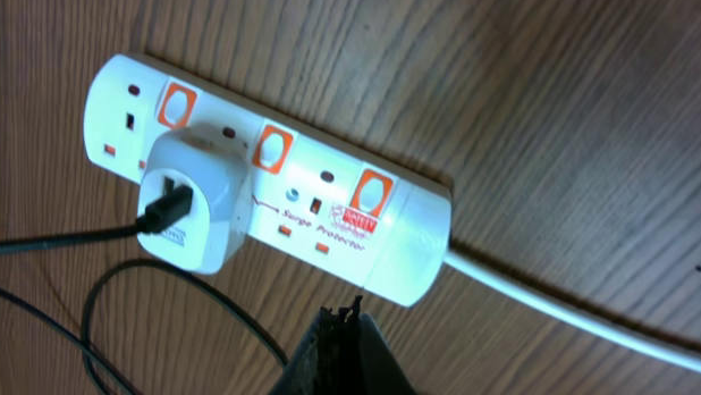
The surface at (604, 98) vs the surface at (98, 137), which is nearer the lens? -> The surface at (604, 98)
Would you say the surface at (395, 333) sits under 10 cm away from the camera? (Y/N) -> N
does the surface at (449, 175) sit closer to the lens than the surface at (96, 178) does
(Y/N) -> Y
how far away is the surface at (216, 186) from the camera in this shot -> 15.9 cm
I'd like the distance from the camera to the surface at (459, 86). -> 17.5 cm
